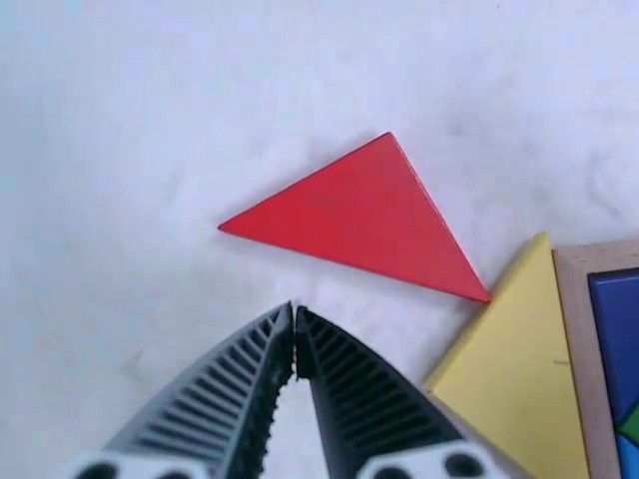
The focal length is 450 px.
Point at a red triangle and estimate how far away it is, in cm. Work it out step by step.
Pixel: (359, 225)
Endpoints: (352, 267), (389, 133)
Size in pixels = √((389 − 352)² + (267 − 133)²) = 139 px
True size ≈ 4.8 cm
Depth = focal length × true size ÷ size in pixels = 450 × 4.8 ÷ 139 = 15.5 cm
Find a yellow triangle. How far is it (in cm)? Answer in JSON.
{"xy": [519, 390], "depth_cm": 14.8}
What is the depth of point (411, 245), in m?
0.152
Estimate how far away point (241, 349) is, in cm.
10.3
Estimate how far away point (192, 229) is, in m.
0.159
